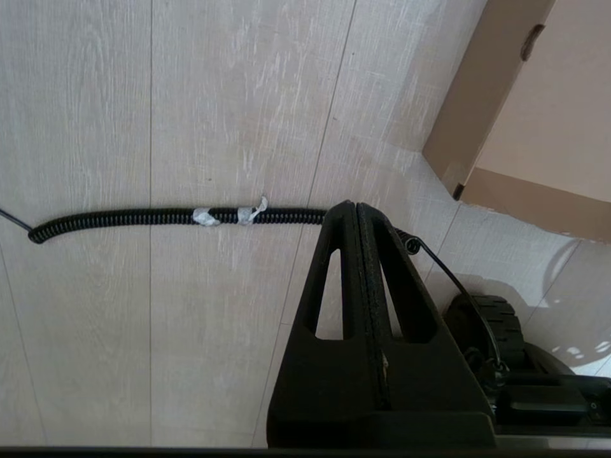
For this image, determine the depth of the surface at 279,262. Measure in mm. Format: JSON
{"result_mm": 602}
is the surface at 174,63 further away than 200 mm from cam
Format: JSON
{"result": true}
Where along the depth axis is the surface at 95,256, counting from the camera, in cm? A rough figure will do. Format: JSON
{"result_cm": 60}
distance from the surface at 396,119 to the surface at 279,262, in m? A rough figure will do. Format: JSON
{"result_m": 0.25}
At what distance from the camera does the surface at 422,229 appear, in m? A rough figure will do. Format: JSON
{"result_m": 0.57}
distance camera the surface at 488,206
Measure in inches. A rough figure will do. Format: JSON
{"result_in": 17}
